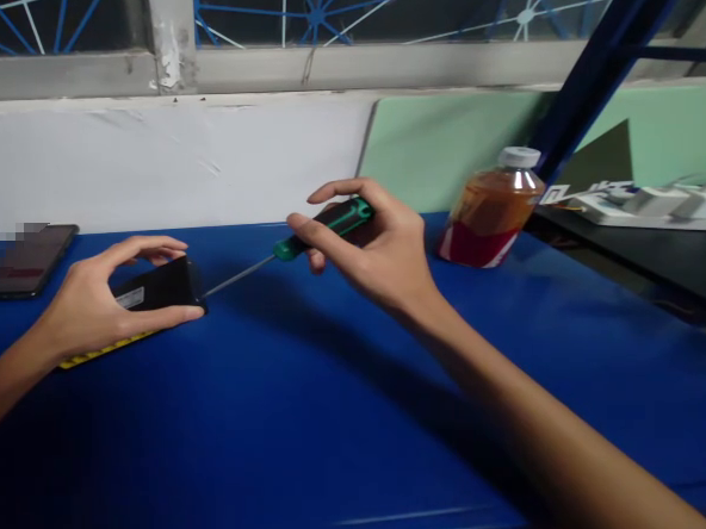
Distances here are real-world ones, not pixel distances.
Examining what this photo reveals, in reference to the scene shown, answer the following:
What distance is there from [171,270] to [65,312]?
107 mm

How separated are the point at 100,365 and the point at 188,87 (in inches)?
16.50

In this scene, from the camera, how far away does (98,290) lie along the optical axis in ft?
0.737

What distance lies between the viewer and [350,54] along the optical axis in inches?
18.59

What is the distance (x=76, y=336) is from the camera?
0.697 ft

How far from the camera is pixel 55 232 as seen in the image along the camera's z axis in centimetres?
40.7

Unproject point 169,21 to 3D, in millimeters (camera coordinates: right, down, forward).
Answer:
(-188, -358, 312)

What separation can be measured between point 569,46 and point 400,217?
605mm

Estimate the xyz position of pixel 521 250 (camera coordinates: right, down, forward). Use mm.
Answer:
(257, -43, 768)

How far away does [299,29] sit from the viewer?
428 mm

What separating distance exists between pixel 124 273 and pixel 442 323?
0.257 meters

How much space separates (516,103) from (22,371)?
25.29 inches

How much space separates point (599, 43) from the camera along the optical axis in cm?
46.6

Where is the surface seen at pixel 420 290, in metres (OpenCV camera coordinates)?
(0.037, 0.019, 0.279)

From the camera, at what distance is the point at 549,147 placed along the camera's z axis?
59.4 cm

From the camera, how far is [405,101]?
1.519 feet

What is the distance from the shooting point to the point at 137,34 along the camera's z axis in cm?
31.7
